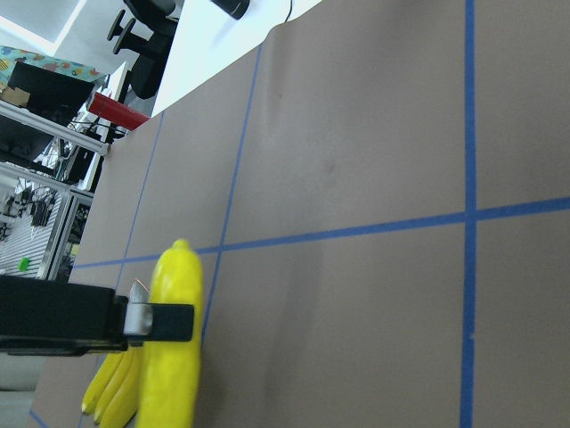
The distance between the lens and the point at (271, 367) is 47.4cm.
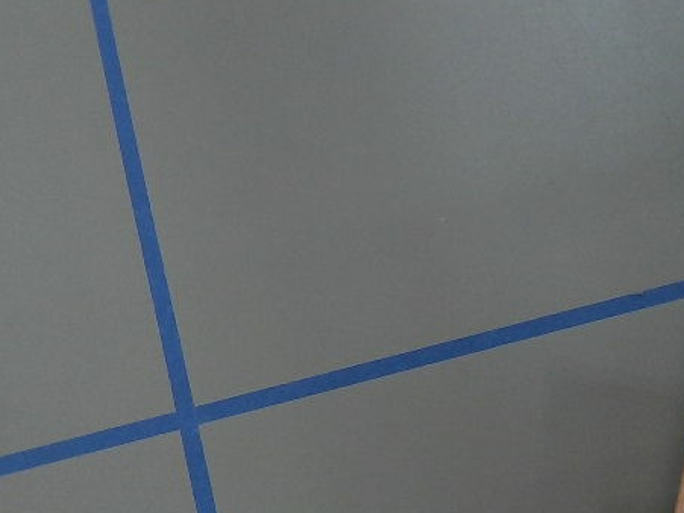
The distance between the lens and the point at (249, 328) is 39.9cm.
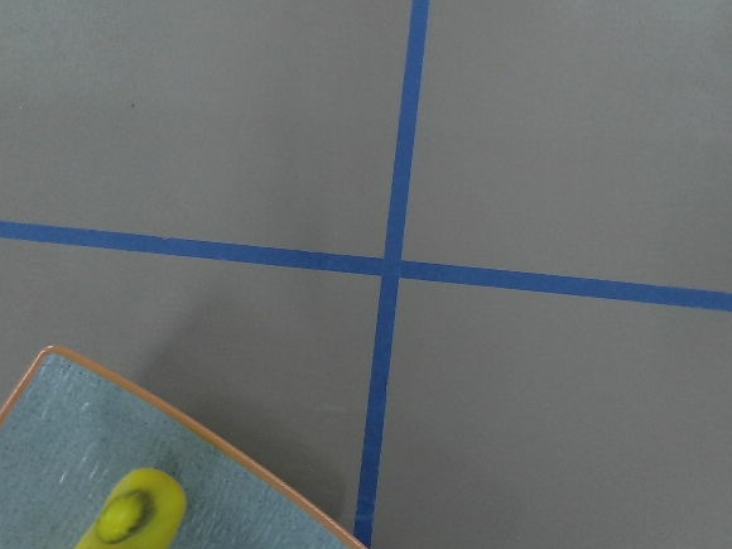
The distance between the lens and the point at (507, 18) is 34.2cm.
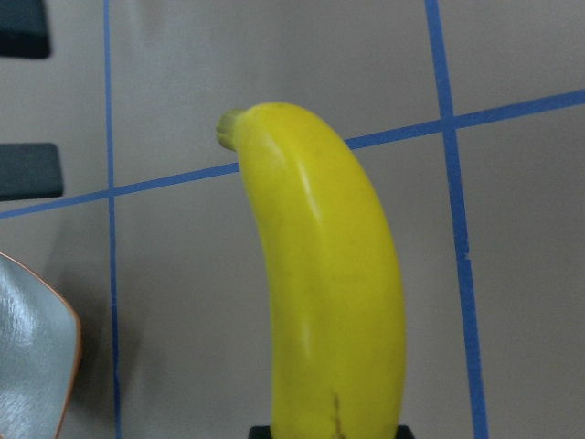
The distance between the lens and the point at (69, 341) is 46.5cm.
